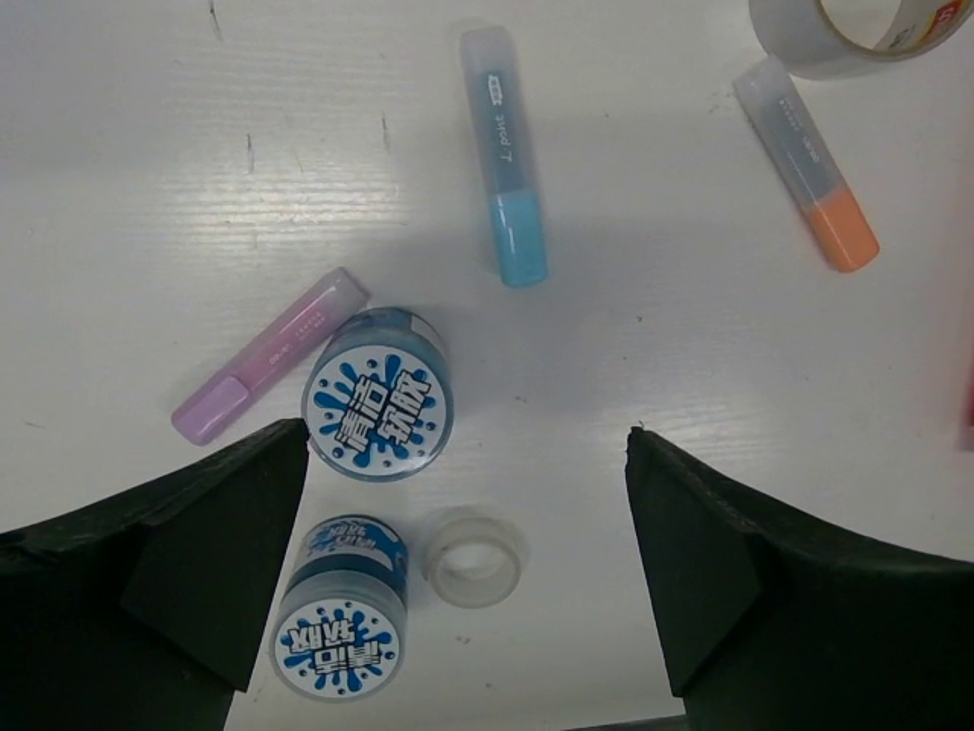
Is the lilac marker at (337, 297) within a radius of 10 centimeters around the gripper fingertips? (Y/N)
N.
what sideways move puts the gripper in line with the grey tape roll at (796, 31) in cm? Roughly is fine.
14 centimeters to the right.
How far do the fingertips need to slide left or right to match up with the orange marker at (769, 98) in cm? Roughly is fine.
14 centimeters to the right.
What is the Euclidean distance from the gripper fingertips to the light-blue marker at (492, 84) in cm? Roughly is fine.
About 19 centimeters.
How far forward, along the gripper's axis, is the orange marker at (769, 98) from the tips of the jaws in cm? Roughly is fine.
About 21 centimeters.
